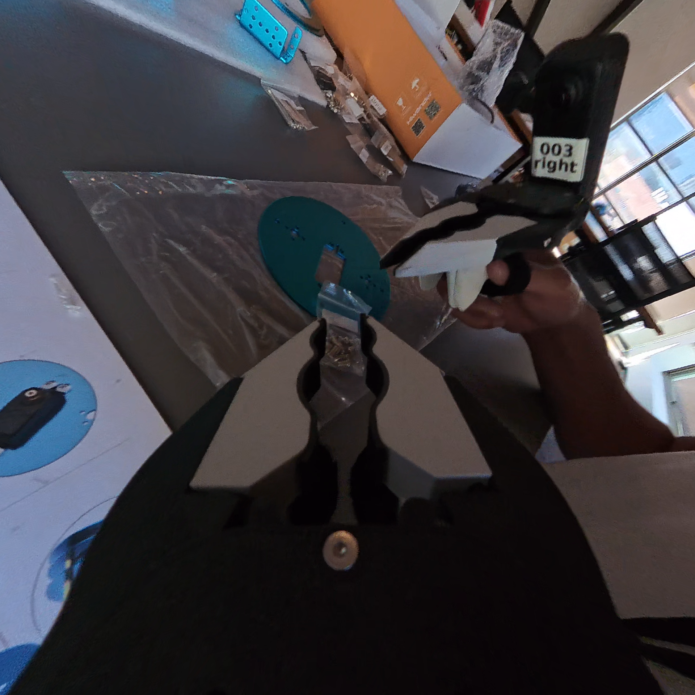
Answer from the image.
[INFO] depth of point (257, 293): 0.177m
[INFO] depth separation point (165, 442) to point (678, 268): 1.488m
[INFO] range to point (292, 130): 0.273m
[INFO] straight-line distance point (176, 447) to point (678, 268): 2.391m
